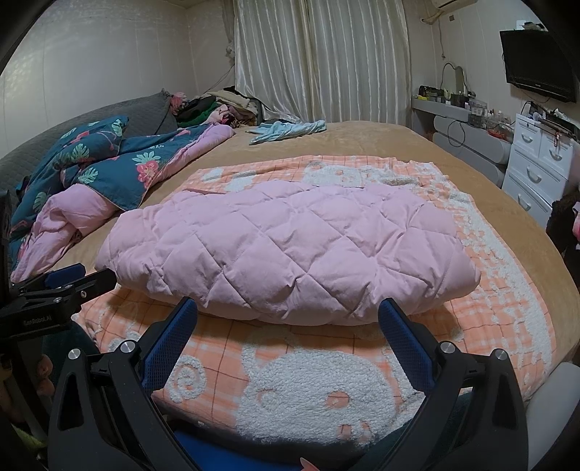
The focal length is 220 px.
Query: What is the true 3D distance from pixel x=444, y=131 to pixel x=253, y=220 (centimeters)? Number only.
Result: 225.6
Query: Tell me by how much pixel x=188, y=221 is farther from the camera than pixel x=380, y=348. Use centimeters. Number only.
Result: 9.8
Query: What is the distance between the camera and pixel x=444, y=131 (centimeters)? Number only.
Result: 157.7
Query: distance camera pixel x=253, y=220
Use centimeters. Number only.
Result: 29.9
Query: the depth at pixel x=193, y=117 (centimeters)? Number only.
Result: 184.2
